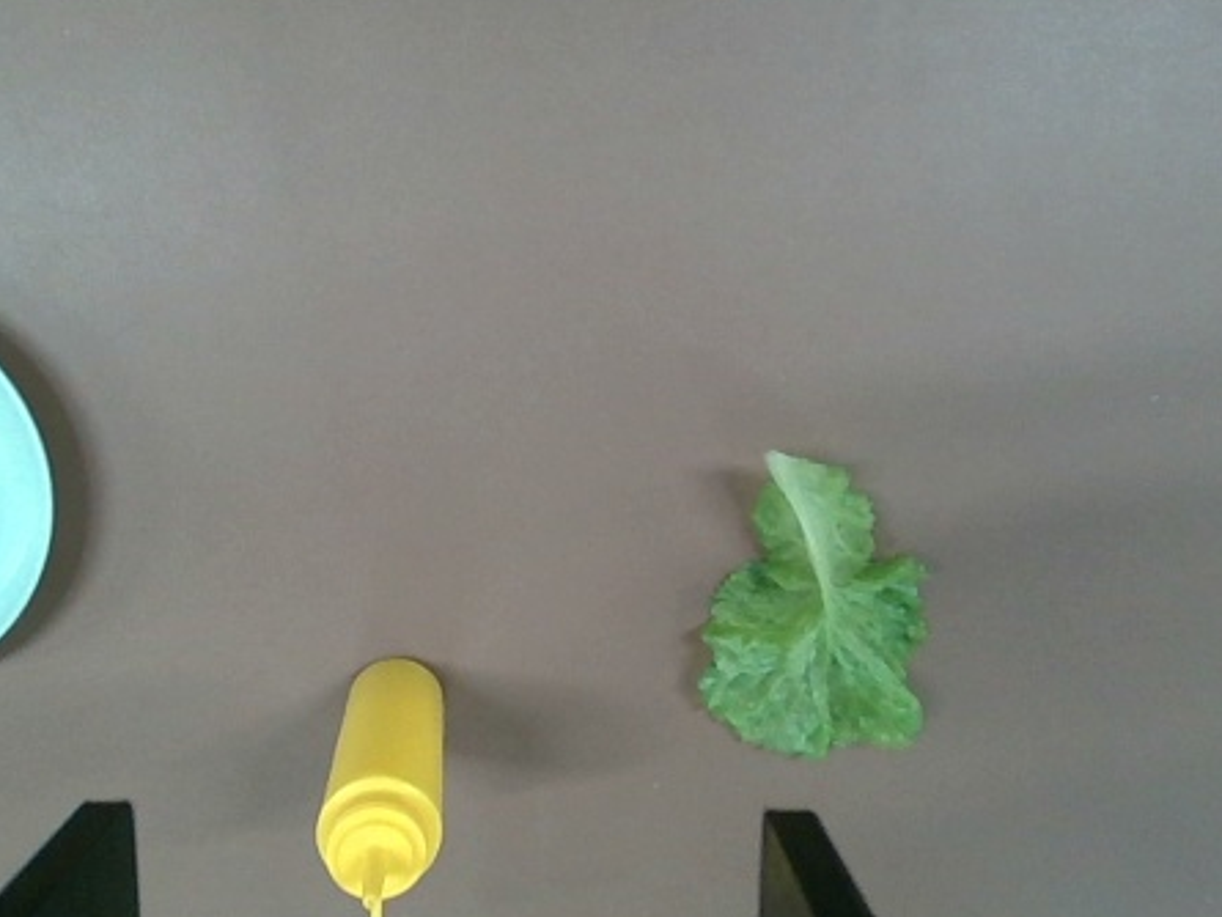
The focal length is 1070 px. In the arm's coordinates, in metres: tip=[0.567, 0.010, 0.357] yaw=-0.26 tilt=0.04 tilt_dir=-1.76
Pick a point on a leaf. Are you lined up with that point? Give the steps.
Leaf: pixel (816, 621)
Spot straight below the gripper: (496, 456)
Error right in the image ≈ 0.153 m
Error up in the image ≈ -0.079 m
Image right, in the arm's axes = (cos(yaw), sin(yaw)) = (cos(-0.26), sin(-0.26)) = (0.966, -0.257)
Image up, in the arm's axes = (-sin(yaw), cos(yaw)) = (0.257, 0.966)
Move = error right × image right + error up × image up = 0.153 × (0.966, -0.257) + (-0.079) × (0.257, 0.966) = (0.127, -0.116) m
Target = tip + move = (0.567, 0.010) + (0.127, -0.116) = (0.694, -0.106) m
Distance to move = √(0.127² + (-0.116)²) = 0.172 m
Lined up (within 0.02 m)? 0.172 ≥ 0.02, so no
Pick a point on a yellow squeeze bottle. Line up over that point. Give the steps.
Yellow squeeze bottle: pixel (377, 833)
Spot straight below the gripper: (496, 456)
Error right in the image ≈ -0.045 m
Error up in the image ≈ -0.116 m
Image right, in the arm's axes = (cos(yaw), sin(yaw)) = (cos(-0.26), sin(-0.26)) = (0.966, -0.257)
Image up, in the arm's axes = (-sin(yaw), cos(yaw)) = (0.257, 0.966)
Move = error right × image right + error up × image up = -0.045 × (0.966, -0.257) + (-0.116) × (0.257, 0.966) = (-0.073, -0.100) m
Target = tip + move = (0.567, 0.010) + (-0.073, -0.100) = (0.494, -0.090) m
Distance to move = √((-0.073)² + (-0.100)²) = 0.124 m
Lined up to begin with (within 0.02 m)? 0.124 ≥ 0.02, so no
